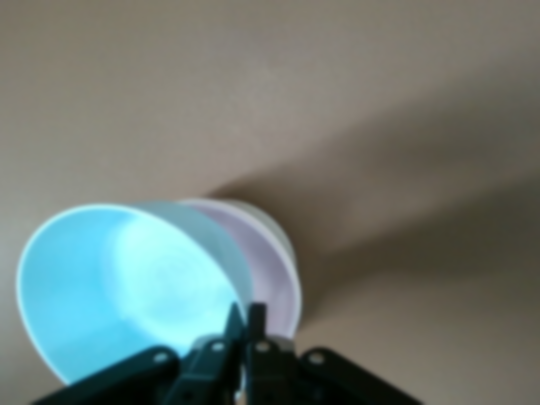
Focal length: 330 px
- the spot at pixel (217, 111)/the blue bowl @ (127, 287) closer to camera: the blue bowl @ (127, 287)
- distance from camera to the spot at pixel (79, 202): 11 inches
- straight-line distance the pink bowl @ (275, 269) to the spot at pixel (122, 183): 6 inches
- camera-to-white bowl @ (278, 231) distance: 9 inches
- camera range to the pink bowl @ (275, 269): 9 inches
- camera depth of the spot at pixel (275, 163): 9 inches
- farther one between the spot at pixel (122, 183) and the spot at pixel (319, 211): the spot at pixel (122, 183)
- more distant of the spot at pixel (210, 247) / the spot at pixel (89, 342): the spot at pixel (89, 342)
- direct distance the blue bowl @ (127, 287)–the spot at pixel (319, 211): 5 inches
